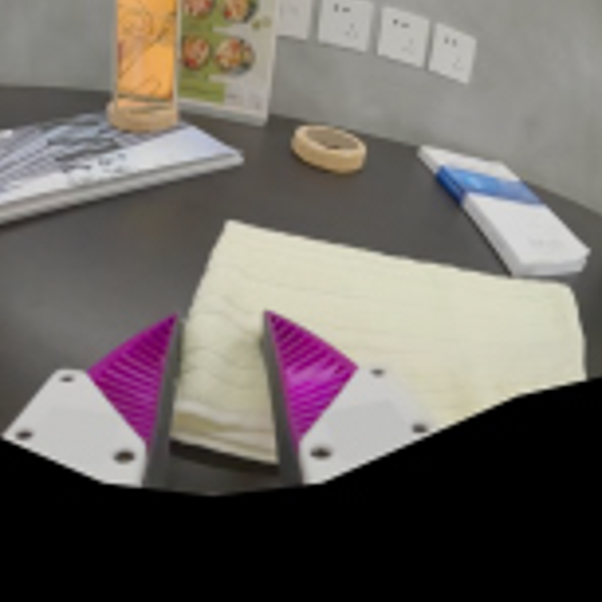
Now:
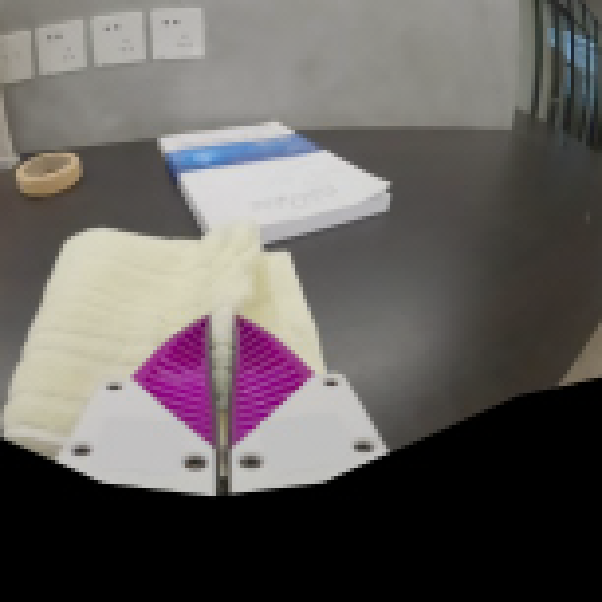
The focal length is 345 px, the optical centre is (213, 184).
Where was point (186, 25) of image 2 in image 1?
[461, 50]
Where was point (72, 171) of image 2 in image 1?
[359, 155]
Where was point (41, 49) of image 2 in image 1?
[323, 14]
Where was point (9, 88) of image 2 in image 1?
[279, 40]
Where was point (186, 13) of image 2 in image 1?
[464, 39]
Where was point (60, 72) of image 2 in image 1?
[338, 46]
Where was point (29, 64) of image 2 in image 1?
[306, 25]
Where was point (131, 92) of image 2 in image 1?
[400, 92]
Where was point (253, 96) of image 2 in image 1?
[491, 134]
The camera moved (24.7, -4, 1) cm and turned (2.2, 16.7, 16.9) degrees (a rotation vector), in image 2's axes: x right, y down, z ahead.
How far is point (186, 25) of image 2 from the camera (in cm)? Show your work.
Match in image 1: (461, 50)
Lens distortion: too large to triangulate
Depth by eye ≈ 53.8 cm
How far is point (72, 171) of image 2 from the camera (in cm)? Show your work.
Match in image 1: (359, 155)
Lens distortion: too large to triangulate
Depth by eye ≈ 45.2 cm
